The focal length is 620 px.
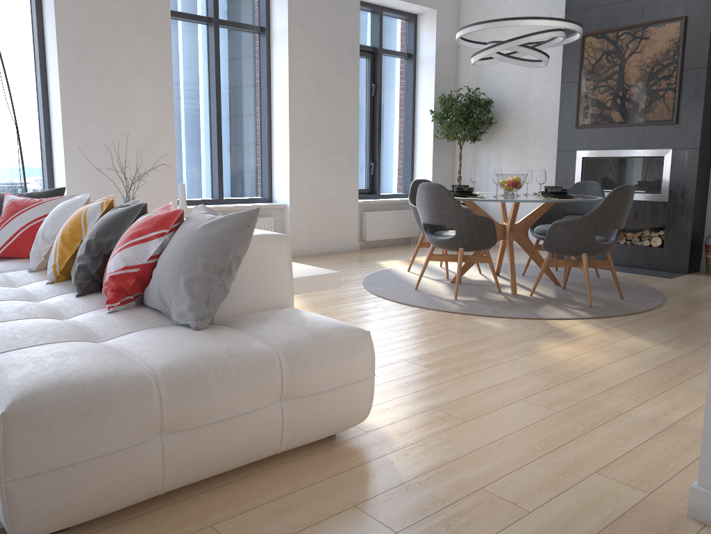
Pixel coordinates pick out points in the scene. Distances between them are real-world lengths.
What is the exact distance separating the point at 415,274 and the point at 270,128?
247cm

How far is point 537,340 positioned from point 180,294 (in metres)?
2.26

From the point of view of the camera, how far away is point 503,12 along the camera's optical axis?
7649 millimetres

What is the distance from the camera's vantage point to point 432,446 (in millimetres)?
2234

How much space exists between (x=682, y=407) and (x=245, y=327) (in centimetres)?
188

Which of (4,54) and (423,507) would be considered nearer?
(423,507)

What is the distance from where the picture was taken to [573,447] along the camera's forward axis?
7.34 feet

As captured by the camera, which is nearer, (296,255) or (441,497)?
(441,497)

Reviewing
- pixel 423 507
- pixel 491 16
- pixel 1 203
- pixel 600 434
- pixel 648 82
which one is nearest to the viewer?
pixel 423 507

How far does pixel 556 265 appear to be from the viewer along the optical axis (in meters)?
4.79

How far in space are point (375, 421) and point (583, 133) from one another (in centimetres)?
527

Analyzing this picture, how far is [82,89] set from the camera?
17.2 feet

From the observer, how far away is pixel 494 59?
540cm

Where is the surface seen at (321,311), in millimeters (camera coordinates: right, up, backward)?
(-237, -311, -4337)

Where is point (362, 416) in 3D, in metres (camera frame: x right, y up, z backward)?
(0.03, -0.56, -2.29)

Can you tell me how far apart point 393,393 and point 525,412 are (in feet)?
1.89

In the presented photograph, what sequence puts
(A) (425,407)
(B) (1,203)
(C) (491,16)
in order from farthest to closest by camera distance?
(C) (491,16) → (B) (1,203) → (A) (425,407)

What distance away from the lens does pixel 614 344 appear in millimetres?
3564

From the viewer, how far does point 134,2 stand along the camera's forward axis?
5.42 m

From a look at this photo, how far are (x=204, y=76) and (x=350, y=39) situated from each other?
1741mm

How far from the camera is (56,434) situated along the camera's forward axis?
1561 millimetres

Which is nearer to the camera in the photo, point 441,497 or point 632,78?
point 441,497

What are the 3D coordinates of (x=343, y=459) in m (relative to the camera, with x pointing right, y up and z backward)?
(-0.04, -0.66, -2.13)
